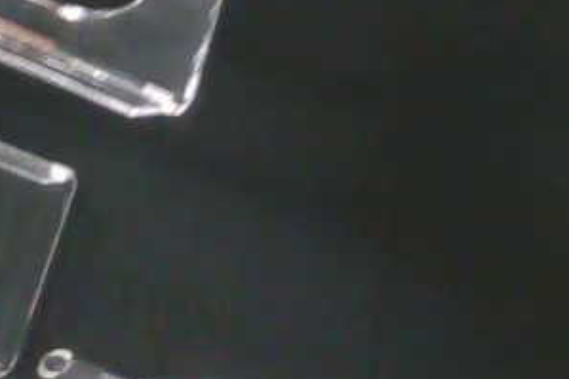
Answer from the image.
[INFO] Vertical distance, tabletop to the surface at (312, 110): 0 mm
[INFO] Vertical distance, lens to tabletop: 417 mm
